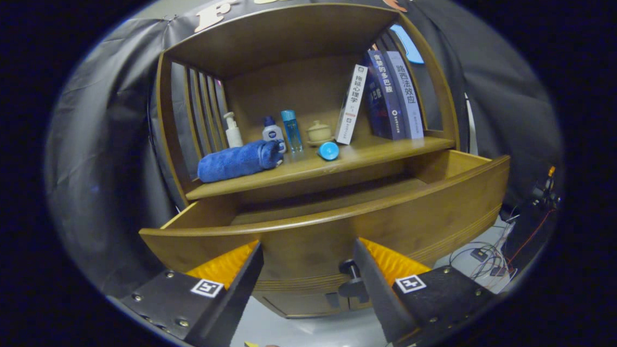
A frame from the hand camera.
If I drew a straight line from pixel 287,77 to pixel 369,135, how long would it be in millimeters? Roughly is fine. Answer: approximately 364 millimeters
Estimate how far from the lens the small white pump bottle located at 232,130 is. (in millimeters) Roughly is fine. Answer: approximately 485 millimeters
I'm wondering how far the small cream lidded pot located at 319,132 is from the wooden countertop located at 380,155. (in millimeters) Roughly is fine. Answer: approximately 256 millimeters
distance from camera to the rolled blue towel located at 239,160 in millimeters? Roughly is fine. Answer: approximately 310 millimeters
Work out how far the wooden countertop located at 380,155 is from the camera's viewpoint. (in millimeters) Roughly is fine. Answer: approximately 266 millimeters
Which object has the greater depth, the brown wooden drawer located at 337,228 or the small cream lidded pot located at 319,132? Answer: the small cream lidded pot
